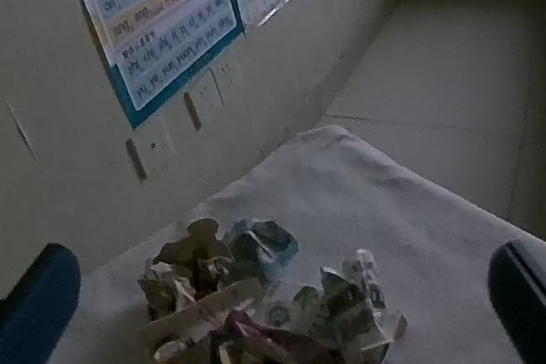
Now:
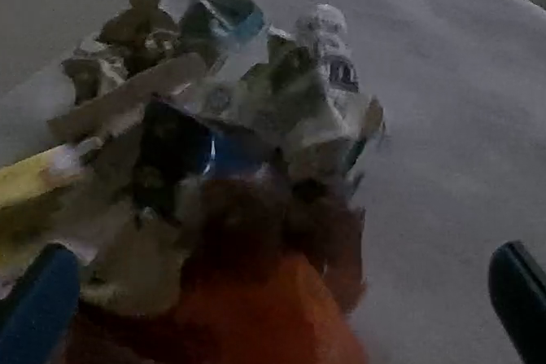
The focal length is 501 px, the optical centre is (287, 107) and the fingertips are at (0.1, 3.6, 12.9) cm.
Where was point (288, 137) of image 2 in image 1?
[348, 346]
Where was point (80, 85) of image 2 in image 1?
[158, 300]
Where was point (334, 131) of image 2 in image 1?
[381, 341]
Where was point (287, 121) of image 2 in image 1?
[347, 336]
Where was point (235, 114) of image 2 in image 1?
[294, 326]
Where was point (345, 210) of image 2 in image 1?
out of view
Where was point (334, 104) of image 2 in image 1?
[377, 322]
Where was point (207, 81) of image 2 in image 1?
[266, 301]
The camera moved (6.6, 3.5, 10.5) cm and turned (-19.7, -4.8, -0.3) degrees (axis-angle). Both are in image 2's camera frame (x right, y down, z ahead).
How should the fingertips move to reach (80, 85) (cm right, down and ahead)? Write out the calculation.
Match in image 1: (158, 300)
Lens distortion: significant, but it mostly cancels in the depth
With the camera's turn undone = (158, 300) rotated by (19.7, 4.8, 0.3) degrees = (209, 117)
Shift in x = 209 - 80 = 129 px
Pixels from centre = 209 - 287 = -78 px
Depth = (focal length * move right - pixels from centre * move ahead) / shift = (501 * 6.6 - (-78) * 10.5) / 129 = (3306.6 - (-819)) / 129 = 4125.6 / 129 = 32.0 cm
Right of the camera: about -14.0 cm
Down from the camera: about -1.5 cm
From the fingertips = (right, down, depth) - fingertips = (-14.0, -1.5, 32.0) - (0.1, 3.6, 12.9) = (-14.1, -5.1, 19.1) cm
Between the fingers? no
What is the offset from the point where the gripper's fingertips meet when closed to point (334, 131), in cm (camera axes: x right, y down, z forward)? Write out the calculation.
Match in image 1: (381, 341)
Lens distortion: too large to triangulate
Depth: about 21.1 cm
Right of the camera = (x - centre x) * depth / focal length = (334 - 287) * 21.1 / 501 = 2.0 cm
Down from the camera = (y - centre y) * depth / focal length = (131 - 107) * 21.1 / 501 = 1.0 cm
From the fingertips = (right, down, depth) - fingertips = (2.0, 1.0, 21.1) - (0.1, 3.6, 12.9) = (1.9, -2.6, 8.2) cm
Between the fingers? no
